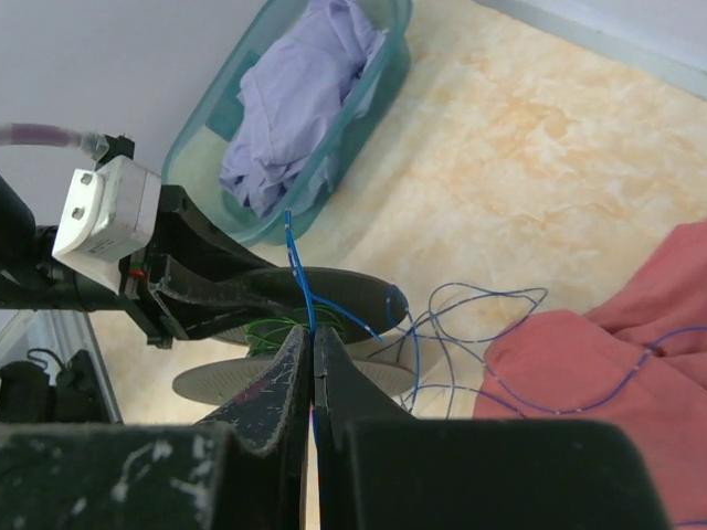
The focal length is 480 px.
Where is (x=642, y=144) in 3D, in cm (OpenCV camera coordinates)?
(25.8, -10.8, 43.8)

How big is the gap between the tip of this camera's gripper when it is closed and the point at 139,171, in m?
0.142

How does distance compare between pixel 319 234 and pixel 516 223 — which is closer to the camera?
pixel 516 223

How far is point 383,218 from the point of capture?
540mm

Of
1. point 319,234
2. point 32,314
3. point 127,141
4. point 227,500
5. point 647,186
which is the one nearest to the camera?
point 227,500

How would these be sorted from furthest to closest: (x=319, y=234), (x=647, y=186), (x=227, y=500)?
(x=319, y=234)
(x=647, y=186)
(x=227, y=500)

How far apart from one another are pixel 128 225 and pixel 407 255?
33.4 centimetres

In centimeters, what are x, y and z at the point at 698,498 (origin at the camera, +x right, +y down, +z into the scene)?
(21.0, 14.3, 29.8)

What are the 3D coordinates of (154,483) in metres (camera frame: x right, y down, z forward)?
(-0.013, 0.014, 0.030)

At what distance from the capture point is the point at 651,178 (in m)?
0.424

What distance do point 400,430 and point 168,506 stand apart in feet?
0.053

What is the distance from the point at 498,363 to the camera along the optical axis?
387mm

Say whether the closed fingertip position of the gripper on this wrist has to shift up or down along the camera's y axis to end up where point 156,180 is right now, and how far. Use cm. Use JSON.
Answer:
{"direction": "up", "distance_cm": 6.5}

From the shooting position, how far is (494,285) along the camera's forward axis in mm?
456

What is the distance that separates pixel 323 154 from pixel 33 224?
29.0 centimetres

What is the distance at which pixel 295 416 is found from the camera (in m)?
0.079

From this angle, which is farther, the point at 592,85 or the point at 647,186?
the point at 592,85

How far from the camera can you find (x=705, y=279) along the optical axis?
36.1cm

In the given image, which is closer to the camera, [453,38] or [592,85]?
[592,85]

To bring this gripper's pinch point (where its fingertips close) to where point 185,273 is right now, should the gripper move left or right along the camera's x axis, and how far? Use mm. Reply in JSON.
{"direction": "left", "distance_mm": 89}

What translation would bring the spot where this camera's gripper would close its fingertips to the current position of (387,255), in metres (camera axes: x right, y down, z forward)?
(0.047, -0.032, 0.374)

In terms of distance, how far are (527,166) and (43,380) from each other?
0.623 m

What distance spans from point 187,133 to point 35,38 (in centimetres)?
23.6

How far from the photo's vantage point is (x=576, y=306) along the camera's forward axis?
417 millimetres

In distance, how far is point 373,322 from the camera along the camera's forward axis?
34.9 centimetres

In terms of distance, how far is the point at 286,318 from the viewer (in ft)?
1.121

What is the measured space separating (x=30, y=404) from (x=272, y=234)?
0.360 metres
